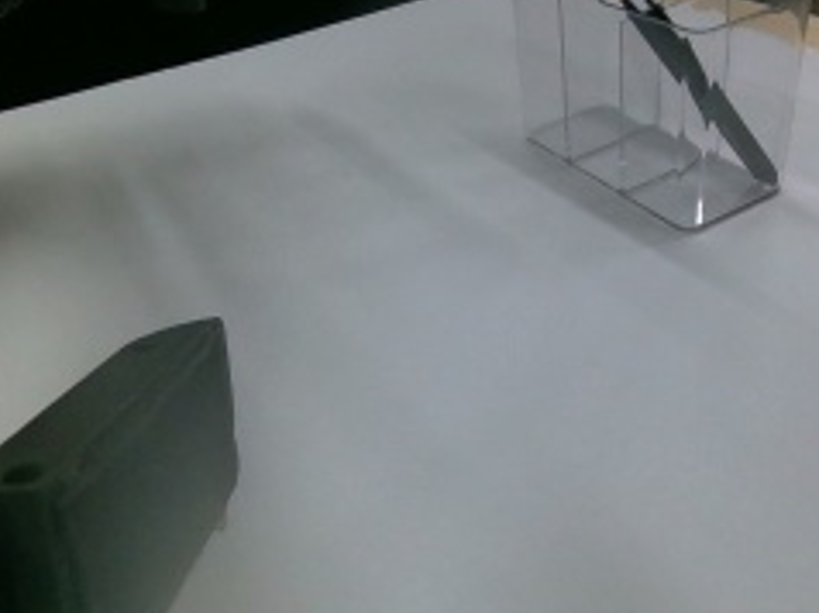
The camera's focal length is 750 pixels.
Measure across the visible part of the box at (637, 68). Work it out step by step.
Physical span ≈ 13.1 cm
Edges: (518, 50), (797, 93)
Span in the image = √((797 - 518)² + (93 - 50)²) = 282 px
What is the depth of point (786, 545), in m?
0.195
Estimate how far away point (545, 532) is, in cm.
20.7
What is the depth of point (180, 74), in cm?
54.9
